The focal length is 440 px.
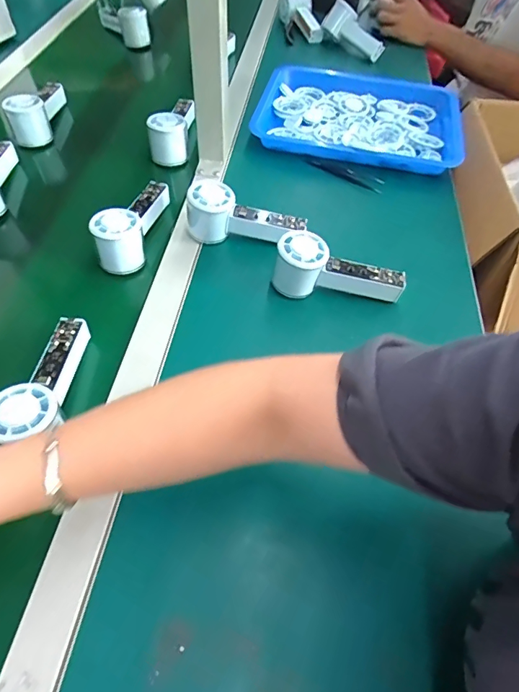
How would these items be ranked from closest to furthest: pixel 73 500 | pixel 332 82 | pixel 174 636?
pixel 73 500, pixel 174 636, pixel 332 82

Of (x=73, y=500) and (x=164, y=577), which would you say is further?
(x=164, y=577)

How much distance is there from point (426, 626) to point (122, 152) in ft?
2.40

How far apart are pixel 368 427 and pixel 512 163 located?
2.495ft

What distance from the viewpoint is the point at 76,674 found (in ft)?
0.97

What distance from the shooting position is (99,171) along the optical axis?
2.358ft

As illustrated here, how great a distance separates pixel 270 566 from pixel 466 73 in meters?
1.14

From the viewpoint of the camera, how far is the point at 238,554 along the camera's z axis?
0.36 metres

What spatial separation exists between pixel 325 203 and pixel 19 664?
645 mm

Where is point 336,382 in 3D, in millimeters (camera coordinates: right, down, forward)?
(46, 22, 260)

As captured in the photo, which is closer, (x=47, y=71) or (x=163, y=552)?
(x=163, y=552)

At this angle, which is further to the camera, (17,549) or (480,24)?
(480,24)

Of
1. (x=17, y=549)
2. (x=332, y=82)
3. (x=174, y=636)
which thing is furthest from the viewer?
(x=332, y=82)

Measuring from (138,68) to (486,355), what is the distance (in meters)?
0.95

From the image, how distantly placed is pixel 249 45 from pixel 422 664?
3.615ft

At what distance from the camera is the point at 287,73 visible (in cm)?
79.0

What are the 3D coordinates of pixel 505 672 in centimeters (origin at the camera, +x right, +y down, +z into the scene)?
(12.8, 17.0, 22.8)

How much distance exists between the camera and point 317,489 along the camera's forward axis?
14.47 inches

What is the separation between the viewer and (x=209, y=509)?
36.8cm

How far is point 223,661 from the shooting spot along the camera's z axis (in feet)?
1.06

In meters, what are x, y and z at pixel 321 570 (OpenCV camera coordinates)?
(0.050, 0.183, 0.355)

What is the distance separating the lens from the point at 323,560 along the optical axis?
35.8 cm

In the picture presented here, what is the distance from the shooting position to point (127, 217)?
1.659 feet
